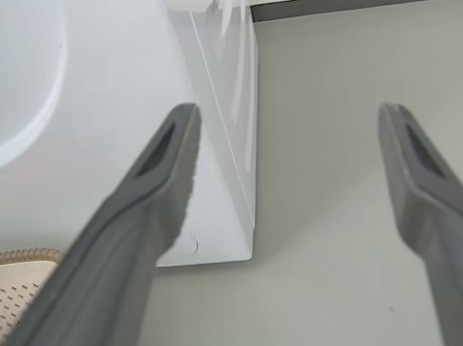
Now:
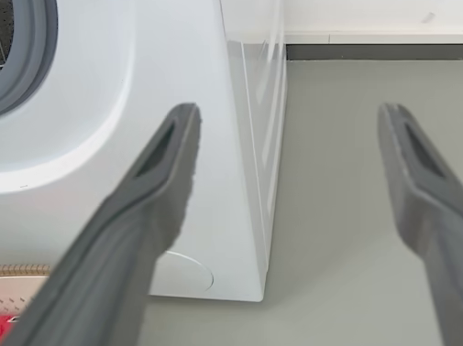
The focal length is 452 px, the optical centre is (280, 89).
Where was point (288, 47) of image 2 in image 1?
[254, 6]
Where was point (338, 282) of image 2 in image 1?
[326, 231]
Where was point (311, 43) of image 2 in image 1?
[279, 1]
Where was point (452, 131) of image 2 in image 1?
[427, 70]
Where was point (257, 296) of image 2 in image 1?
[245, 254]
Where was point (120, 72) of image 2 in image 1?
[54, 33]
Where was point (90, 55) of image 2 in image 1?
[19, 19]
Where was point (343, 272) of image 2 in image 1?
[330, 221]
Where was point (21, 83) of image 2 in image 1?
out of view
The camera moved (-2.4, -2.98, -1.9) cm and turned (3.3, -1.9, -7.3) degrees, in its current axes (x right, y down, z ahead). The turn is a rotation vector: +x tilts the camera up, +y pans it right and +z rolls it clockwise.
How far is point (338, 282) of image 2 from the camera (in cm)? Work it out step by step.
Match in image 1: (326, 231)
Lens distortion: small
With the camera's turn undone = (326, 231) rotated by (-3.3, 1.9, 7.3) degrees = (322, 266)
Parallax in x = 322 - 338 = -16 px
Pixels from centre = 322 - 280 = 42 px
Depth = (focal length * move right - pixels from centre * move ahead) / parallax = (452 * (-2.4) - 42 * (-1.9)) / (-16) = (-1084.8 - (-79.8)) / (-16) = -1005 / (-16) = 62.8 cm
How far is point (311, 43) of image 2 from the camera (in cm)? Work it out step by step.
Match in image 1: (279, 1)
Lens distortion: small
With the camera's turn undone = (279, 1) rotated by (-3.3, 1.9, 7.3) degrees = (303, 29)
Parallax in y = 29 - 43 = -14 px
Pixels from centre = 29 - 89 = -60 px
Depth = (focal length * move down - pixels from centre * move ahead) / parallax = (452 * (-2.98) - (-60) * (-1.9)) / (-14) = (-1346.96 - 114) / (-14) = -1460.96 / (-14) = 104.4 cm
